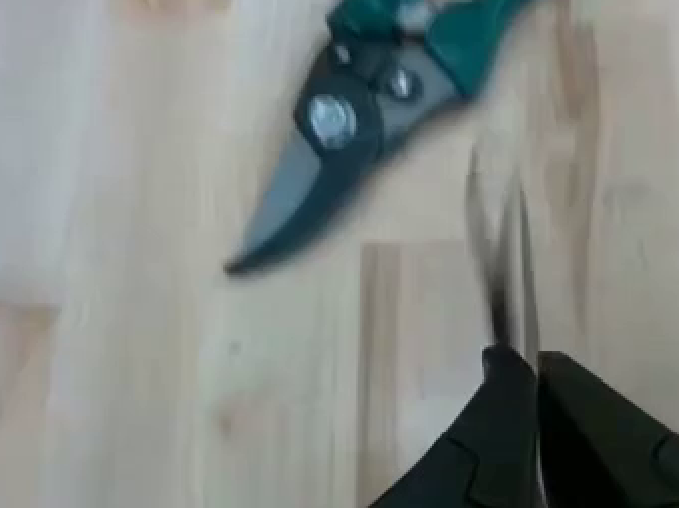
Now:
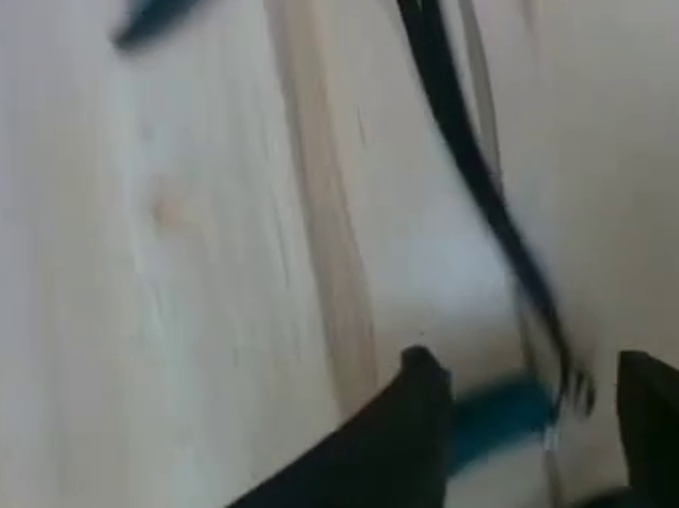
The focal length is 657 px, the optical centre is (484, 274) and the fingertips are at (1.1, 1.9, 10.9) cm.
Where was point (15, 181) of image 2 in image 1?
[106, 368]
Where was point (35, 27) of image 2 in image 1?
[162, 243]
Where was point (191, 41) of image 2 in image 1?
[291, 280]
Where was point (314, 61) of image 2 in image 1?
[392, 314]
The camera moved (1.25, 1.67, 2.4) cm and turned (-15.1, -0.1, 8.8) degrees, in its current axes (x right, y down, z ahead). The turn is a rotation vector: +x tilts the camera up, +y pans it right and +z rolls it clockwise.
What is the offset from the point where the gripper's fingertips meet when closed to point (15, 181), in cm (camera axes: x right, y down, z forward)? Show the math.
Same point in image 1: (106, 368)
Lens distortion: small
Without the rotation = (106, 368) rotated by (15.1, 0.1, -8.8) degrees = (118, 251)
Parallax in x = 118 - 15 = 103 px
Pixels from centre = 118 - 484 = -366 px
Depth = (focal length × move right - pixels from centre × move ahead) / parallax = (657 × 1.25 - (-366) × 2.4) / 103 = (821.25 - (-878.4)) / 103 = 1699.65 / 103 = 16.5 cm
Right of the camera ≈ -12.0 cm
Down from the camera ≈ -2.4 cm
Offset = (right, down, depth) - fingertips = (-12.0, -2.4, 16.5) - (1.1, 1.9, 10.9) = (-13.1, -4.3, 5.6) cm
Would closing now pinch that exact spot? no
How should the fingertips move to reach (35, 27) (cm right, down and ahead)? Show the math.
Same point in image 1: (162, 243)
Lens distortion: small
Without the rotation = (162, 243) rotated by (15.1, 0.1, -8.8) degrees = (136, 117)
Parallax in x = 136 - 35 = 101 px
Pixels from centre = 136 - 484 = -348 px
Depth = (focal length × move right - pixels from centre × move ahead) / parallax = (657 × 1.25 - (-348) × 2.4) / 101 = (821.25 - (-835.2)) / 101 = 1656.45 / 101 = 16.4 cm
Right of the camera ≈ -11.4 cm
Down from the camera ≈ -6.3 cm
Offset = (right, down, depth) - fingertips = (-11.4, -6.3, 16.4) - (1.1, 1.9, 10.9) = (-12.5, -8.2, 5.5) cm
Would closing now pinch that exact spot? no
